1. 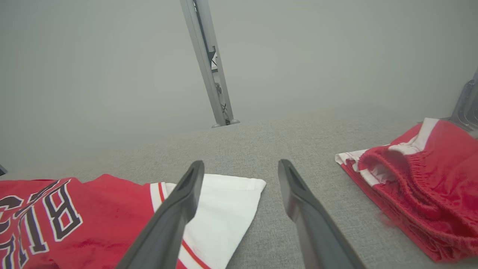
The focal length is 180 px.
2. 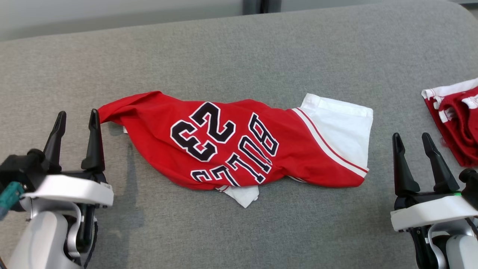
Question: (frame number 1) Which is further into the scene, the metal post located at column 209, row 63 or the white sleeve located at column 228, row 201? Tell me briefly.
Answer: The metal post, by depth.

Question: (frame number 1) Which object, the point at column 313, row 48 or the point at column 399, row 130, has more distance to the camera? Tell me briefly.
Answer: The more distant is the point at column 313, row 48.

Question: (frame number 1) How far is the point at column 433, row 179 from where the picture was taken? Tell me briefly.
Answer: That's 16.9 cm.

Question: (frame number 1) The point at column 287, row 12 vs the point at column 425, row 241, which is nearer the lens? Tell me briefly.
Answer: That would be the point at column 425, row 241.

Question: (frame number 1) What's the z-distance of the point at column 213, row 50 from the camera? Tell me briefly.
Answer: The depth is 60.4 cm.

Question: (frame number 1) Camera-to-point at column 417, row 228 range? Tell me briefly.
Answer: It's roughly 14.9 cm from the lens.

